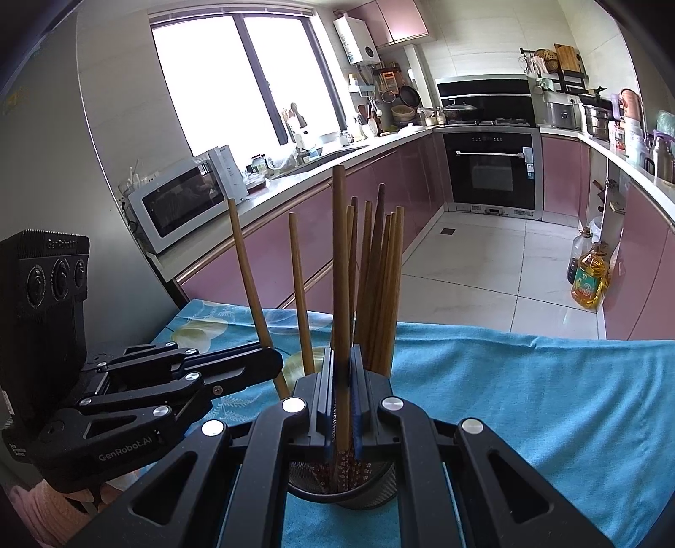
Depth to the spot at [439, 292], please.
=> Approximately 1.39 meters
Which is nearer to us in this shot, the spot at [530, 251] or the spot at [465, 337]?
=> The spot at [465, 337]
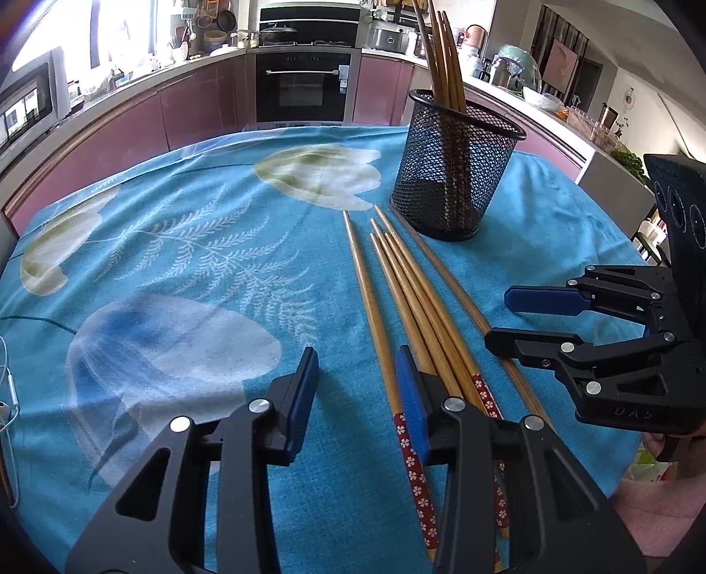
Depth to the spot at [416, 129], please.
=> Approximately 0.16 meters
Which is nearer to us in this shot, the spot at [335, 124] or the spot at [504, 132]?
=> The spot at [504, 132]
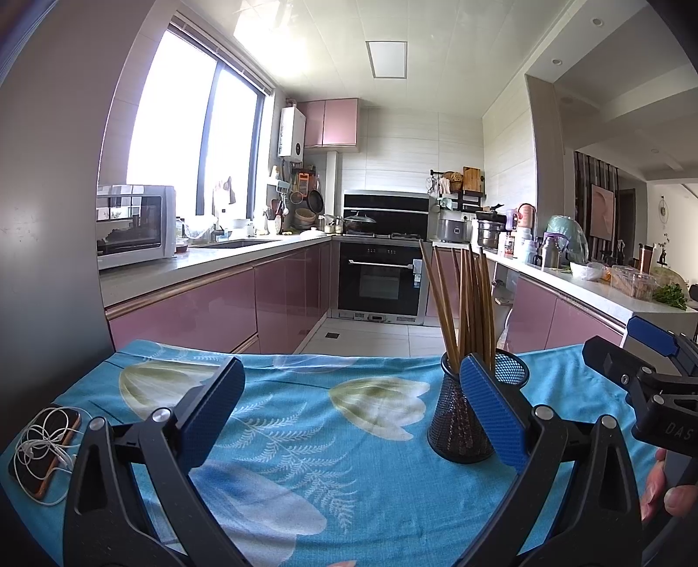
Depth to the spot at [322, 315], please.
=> Approximately 2.37 meters
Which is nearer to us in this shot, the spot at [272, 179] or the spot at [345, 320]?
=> The spot at [272, 179]
